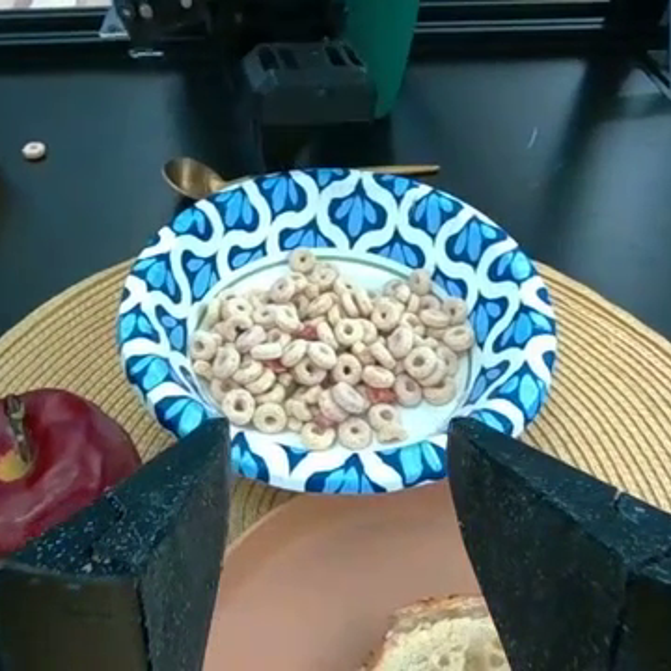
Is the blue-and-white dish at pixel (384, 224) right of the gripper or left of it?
Right.
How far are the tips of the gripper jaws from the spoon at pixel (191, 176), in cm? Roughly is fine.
About 30cm.
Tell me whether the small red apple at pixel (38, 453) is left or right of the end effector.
Left.
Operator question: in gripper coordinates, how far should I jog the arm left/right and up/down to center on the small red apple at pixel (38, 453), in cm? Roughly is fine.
Left: 8cm; down: 3cm.
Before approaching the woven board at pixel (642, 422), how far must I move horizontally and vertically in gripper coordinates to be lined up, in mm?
Right: 147mm; down: 69mm.
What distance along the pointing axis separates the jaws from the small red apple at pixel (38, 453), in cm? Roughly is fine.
About 5cm.
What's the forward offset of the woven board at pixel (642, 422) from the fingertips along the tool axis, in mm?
About 141mm.
